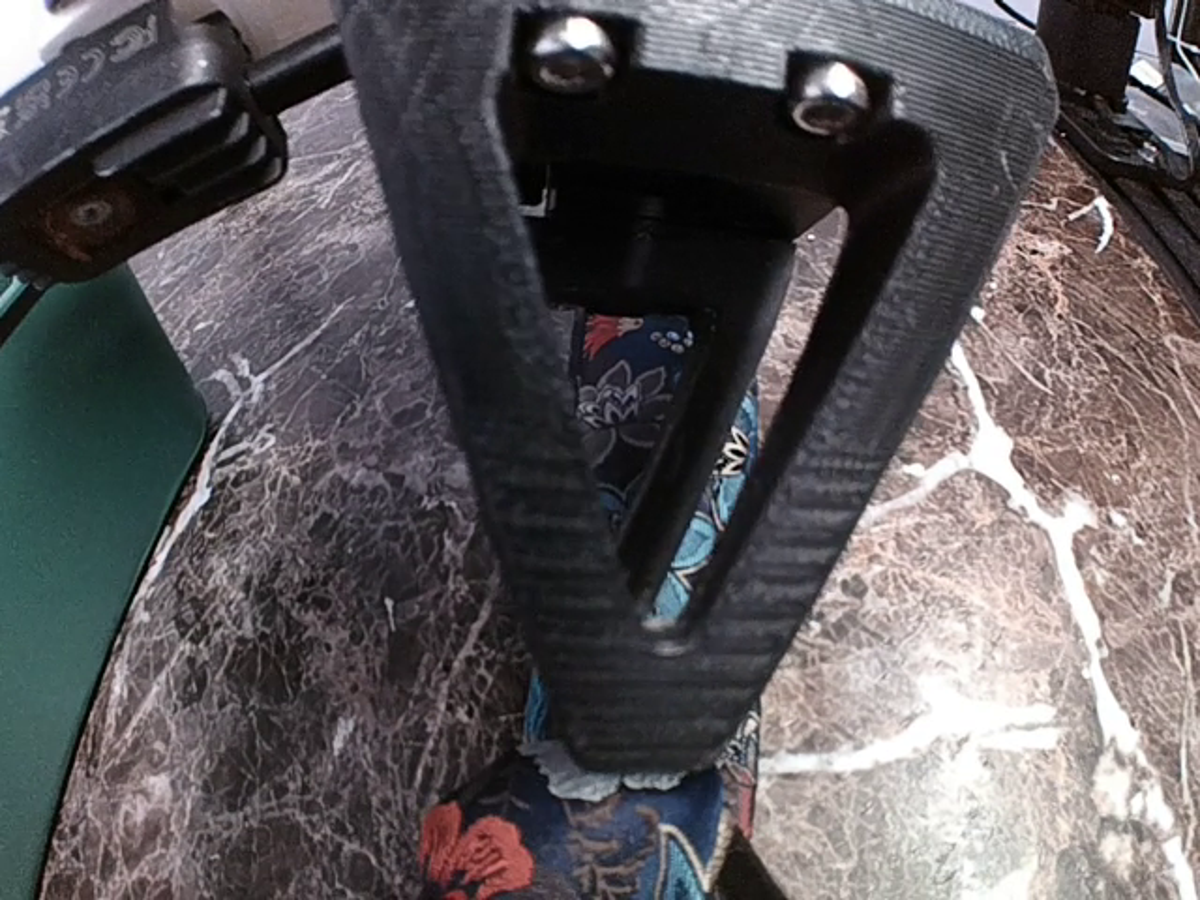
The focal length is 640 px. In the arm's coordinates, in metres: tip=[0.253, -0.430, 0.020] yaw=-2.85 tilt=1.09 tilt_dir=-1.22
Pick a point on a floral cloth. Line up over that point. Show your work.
Floral cloth: at (544, 825)
Where the gripper would land: (599, 793)
Gap right in the picture: about -0.003 m
Gap up in the picture: about -0.007 m
Picture right, in the arm's axes = (cos(yaw), sin(yaw)) = (cos(-2.85), sin(-2.85)) = (-0.958, -0.287)
Picture up, in the arm's axes = (-sin(yaw), cos(yaw)) = (0.287, -0.958)
Move = gap right * picture right + gap up * picture up = -0.003 * (-0.958, -0.287) + (-0.007) * (0.287, -0.958) = (0.001, 0.008) m
Target = tip + move = (0.253, -0.430) + (0.001, 0.008) = (0.254, -0.422) m
Length of the move = sqrt(0.001^2 + 0.008^2) = 0.008 m
Already lined up (within 0.02 m)? 0.008 < 0.02, so yes
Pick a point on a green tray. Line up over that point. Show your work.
Green tray: at (102, 411)
Where the gripper would land: (599, 793)
Gap right in the picture: about -0.121 m
Gap up in the picture: about 0.075 m
Picture right, in the arm's axes = (cos(yaw), sin(yaw)) = (cos(-2.85), sin(-2.85)) = (-0.958, -0.287)
Picture up, in the arm's axes = (-sin(yaw), cos(yaw)) = (0.287, -0.958)
Move = gap right * picture right + gap up * picture up = -0.121 * (-0.958, -0.287) + 0.075 * (0.287, -0.958) = (0.137, -0.037) m
Target = tip + move = (0.253, -0.430) + (0.137, -0.037) = (0.390, -0.467) m
Length of the move = sqrt(0.137^2 + (-0.037)^2) = 0.142 m
Already lined up (within 0.02 m)? 0.142 >= 0.02, so no
